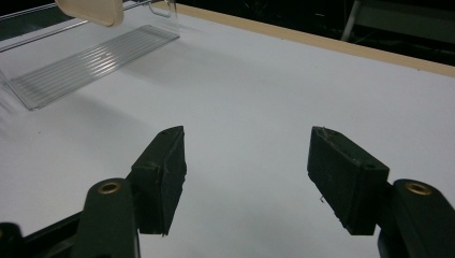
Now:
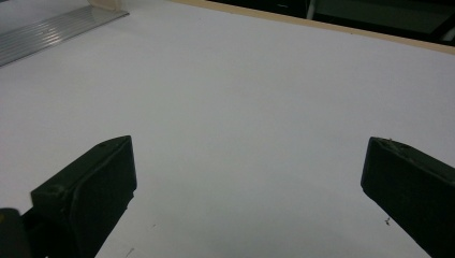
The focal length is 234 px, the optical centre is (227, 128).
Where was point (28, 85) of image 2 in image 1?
[90, 117]
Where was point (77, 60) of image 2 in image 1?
[133, 90]
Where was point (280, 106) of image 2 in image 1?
hidden
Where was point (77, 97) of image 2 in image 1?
[136, 134]
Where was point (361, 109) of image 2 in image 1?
[441, 170]
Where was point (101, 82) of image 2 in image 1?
[158, 117]
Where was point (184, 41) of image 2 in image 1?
[236, 71]
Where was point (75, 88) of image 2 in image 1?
[133, 123]
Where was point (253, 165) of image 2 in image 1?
[325, 234]
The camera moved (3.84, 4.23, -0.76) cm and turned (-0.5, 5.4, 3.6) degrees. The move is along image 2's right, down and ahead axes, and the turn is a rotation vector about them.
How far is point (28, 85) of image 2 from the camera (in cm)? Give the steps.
Match in image 1: (90, 117)
Lens distortion: small
Without the rotation = (90, 117) rotated by (0.5, -5.4, -3.6) degrees = (58, 124)
Shift in y = 124 − 85 = 39 px
Pixels from centre = 124 − 128 = -4 px
Depth = (focal length × move down − pixels from centre × move ahead) / shift = (234 × 4.23 − (-4) × (-0.76)) / 39 = (989.82 − 3.04) / 39 = 986.78 / 39 = 25.3 cm
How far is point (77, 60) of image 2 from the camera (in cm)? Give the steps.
Match in image 1: (133, 90)
Lens distortion: small
Without the rotation = (133, 90) rotated by (0.5, -5.4, -3.6) degrees = (104, 93)
Shift in y = 93 − 60 = 33 px
Pixels from centre = 93 − 128 = -35 px
Depth = (focal length × move down − pixels from centre × move ahead) / shift = (234 × 4.23 − (-35) × (-0.76)) / 33 = (989.82 − 26.6) / 33 = 963.22 / 33 = 29.2 cm
